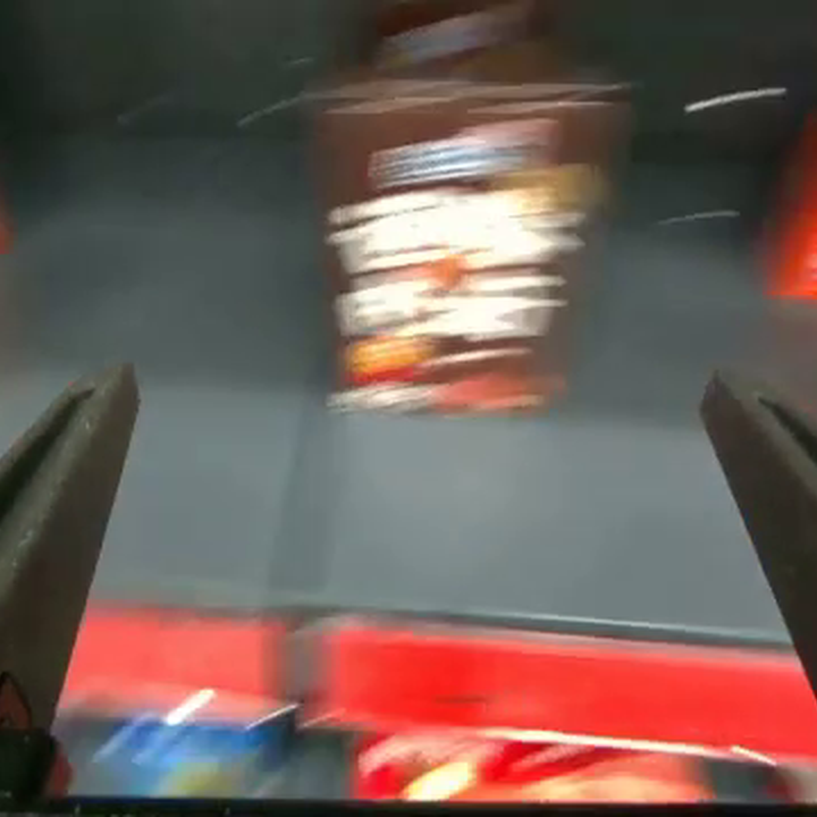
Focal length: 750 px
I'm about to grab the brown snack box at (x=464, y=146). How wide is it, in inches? Roughly 4 inches.
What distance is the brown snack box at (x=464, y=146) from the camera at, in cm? Roughly 25 centimeters.
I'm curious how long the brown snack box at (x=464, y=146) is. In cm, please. Roughly 14 centimeters.
